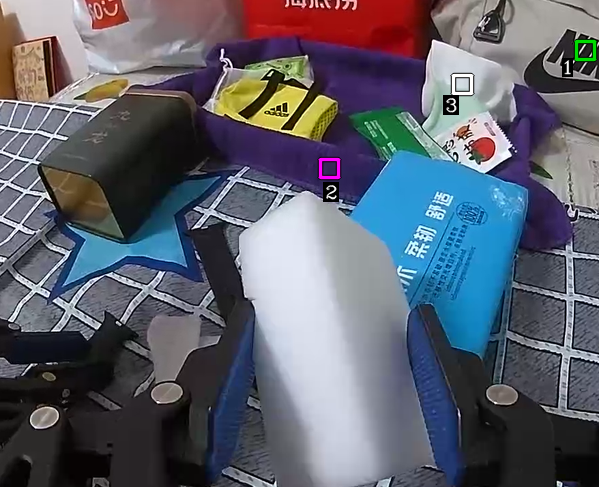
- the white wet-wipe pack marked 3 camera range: 311 mm
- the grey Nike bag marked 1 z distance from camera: 314 mm
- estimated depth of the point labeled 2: 295 mm
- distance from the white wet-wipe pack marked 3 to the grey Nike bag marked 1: 160 mm
